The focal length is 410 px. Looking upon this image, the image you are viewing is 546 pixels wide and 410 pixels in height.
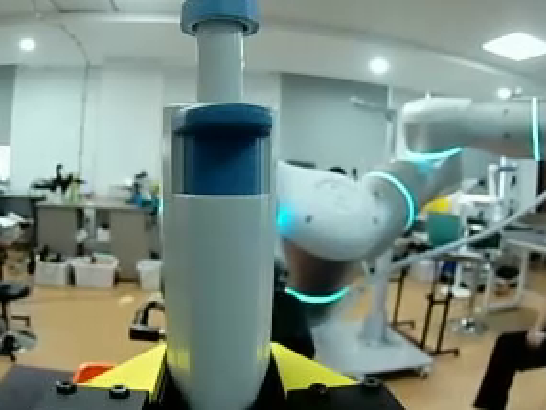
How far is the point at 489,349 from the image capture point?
2632mm

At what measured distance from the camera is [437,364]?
7.913ft

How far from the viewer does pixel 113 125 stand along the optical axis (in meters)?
4.904

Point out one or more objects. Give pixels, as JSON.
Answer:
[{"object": "white-and-blue pipette", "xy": [217, 274]}]

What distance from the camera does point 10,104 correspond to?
4.615 meters

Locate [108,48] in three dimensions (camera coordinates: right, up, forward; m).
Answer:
(-1.904, 1.861, 4.278)

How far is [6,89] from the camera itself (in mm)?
4581

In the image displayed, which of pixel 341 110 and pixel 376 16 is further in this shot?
pixel 341 110

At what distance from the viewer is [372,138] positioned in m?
5.894

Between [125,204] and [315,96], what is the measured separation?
3.105m

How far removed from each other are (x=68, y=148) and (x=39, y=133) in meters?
0.484

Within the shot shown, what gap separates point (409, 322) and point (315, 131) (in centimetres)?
326.7

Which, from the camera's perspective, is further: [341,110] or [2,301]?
[341,110]

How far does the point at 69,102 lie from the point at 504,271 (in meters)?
5.972

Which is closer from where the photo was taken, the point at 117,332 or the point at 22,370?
the point at 22,370

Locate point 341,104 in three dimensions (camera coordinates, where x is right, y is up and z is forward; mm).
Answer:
(1023, 1442, 5738)

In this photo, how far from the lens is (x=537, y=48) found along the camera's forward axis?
11.458ft

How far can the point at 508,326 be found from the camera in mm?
3064
